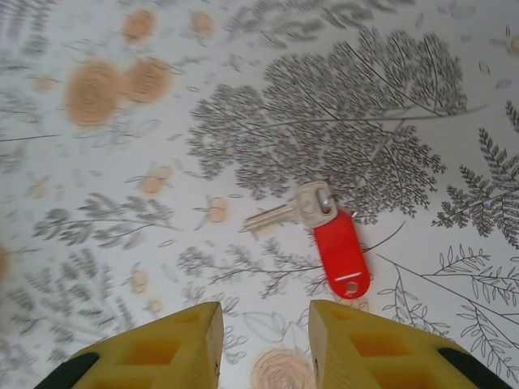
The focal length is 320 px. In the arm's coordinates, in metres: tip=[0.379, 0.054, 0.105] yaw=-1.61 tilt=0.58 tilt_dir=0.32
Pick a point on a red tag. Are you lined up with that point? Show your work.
Red tag: at (338, 252)
Where the gripper would land: (299, 271)
Gap right in the picture ≈ 0.022 m
Gap up in the picture ≈ 0.012 m
Picture right, in the arm's axes = (cos(yaw), sin(yaw)) = (cos(-1.61), sin(-1.61)) = (-0.039, -0.999)
Picture up, in the arm's axes = (-sin(yaw), cos(yaw)) = (0.999, -0.039)
Move = gap right * picture right + gap up * picture up = 0.022 * (-0.039, -0.999) + 0.012 * (0.999, -0.039) = (0.011, -0.022) m
New position = tip + move = (0.379, 0.054) + (0.011, -0.022) = (0.390, 0.032) m
Length of the move = sqrt(0.011^2 + (-0.022)^2) = 0.025 m
Lined up (within 0.02 m)? 0.025 >= 0.02, so no
